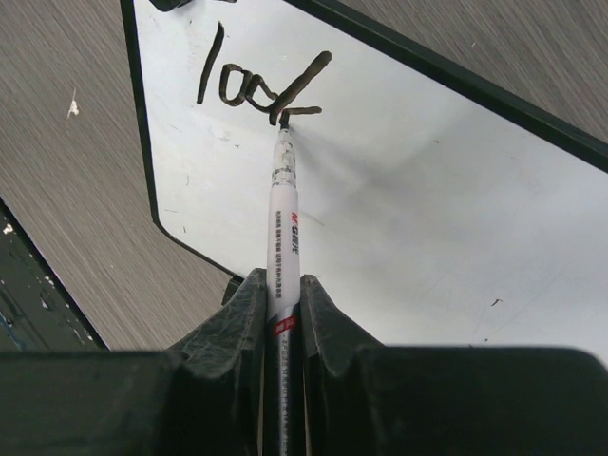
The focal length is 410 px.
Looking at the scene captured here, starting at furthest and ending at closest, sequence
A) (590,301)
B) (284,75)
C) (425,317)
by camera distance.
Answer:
(425,317) → (590,301) → (284,75)

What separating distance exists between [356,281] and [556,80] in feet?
0.65

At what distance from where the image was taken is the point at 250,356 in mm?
79

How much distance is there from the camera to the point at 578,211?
0.14m

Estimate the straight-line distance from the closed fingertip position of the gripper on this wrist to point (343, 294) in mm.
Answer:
119

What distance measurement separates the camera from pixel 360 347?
81mm

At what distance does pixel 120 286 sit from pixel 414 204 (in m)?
0.26

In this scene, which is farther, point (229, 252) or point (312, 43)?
point (229, 252)

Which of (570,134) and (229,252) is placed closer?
(570,134)

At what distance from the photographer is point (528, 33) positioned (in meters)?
0.28

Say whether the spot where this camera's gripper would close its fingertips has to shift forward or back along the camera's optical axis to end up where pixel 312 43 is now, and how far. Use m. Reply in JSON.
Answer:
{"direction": "back", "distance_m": 0.018}

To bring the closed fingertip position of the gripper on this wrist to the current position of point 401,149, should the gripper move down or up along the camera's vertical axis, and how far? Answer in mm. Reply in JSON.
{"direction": "up", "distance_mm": 49}

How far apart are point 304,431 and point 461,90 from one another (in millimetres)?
105

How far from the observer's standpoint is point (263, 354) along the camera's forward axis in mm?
109

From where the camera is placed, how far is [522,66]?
285mm

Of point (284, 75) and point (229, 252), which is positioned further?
point (229, 252)

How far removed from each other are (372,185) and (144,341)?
25.4 centimetres

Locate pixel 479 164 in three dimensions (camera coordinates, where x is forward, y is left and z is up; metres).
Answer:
(0.144, -0.061, 0.022)

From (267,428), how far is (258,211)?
143 millimetres

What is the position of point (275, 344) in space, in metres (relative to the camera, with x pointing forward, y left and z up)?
(0.108, 0.007, -0.031)

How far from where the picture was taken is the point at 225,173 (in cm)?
21.0

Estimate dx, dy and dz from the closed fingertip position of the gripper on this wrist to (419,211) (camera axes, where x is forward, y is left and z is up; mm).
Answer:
(25, -56, 27)

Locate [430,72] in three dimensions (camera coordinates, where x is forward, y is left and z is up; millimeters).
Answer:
(124, -38, 46)

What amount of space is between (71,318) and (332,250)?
0.821 ft

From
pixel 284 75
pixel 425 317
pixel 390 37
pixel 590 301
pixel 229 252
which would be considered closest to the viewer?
pixel 390 37

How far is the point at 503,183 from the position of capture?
14.7cm

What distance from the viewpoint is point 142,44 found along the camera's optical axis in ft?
0.52
